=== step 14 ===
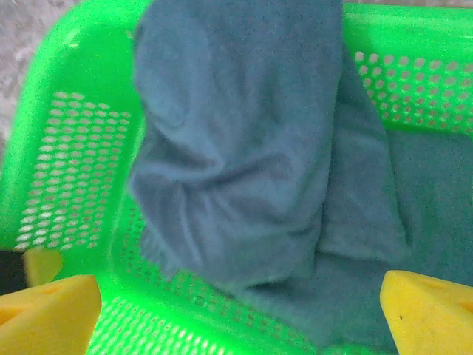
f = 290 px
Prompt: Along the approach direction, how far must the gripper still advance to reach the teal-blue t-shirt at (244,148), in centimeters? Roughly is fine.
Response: 9 cm.

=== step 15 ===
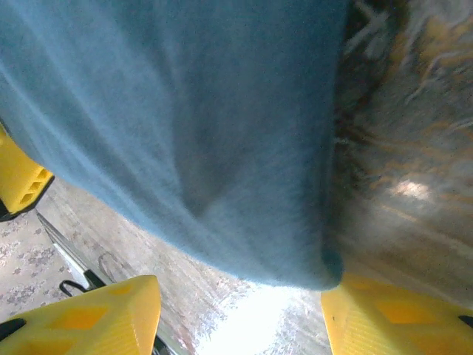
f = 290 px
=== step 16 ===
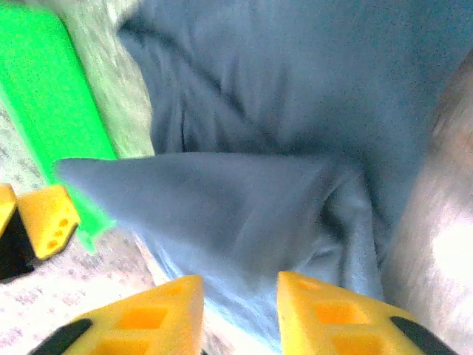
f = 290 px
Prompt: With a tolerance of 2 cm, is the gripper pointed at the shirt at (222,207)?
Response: Yes.

